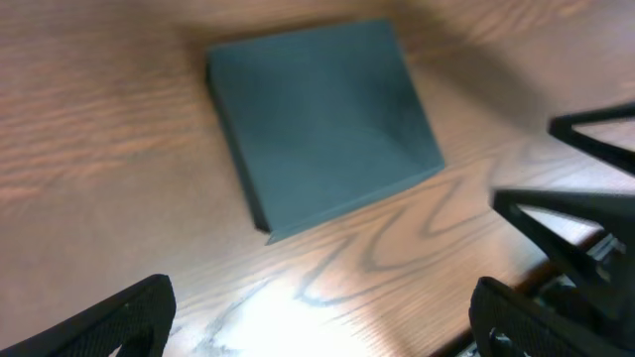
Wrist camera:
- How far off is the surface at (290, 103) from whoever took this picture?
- 31.0 cm from the camera.
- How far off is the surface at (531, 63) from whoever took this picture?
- 55.0 cm from the camera.
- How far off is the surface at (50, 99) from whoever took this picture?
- 31.5 cm from the camera.
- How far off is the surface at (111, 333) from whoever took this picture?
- 7.0 cm from the camera.
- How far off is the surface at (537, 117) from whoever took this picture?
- 54.3 cm from the camera.
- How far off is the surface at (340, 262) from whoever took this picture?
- 40.3 cm from the camera.
